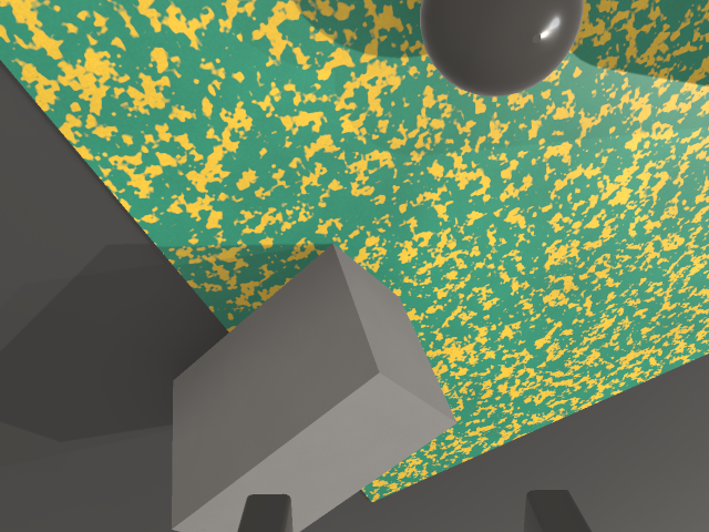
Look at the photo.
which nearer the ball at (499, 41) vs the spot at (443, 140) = The ball at (499, 41)
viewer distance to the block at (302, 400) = 18.1 cm
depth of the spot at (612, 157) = 22.3 cm
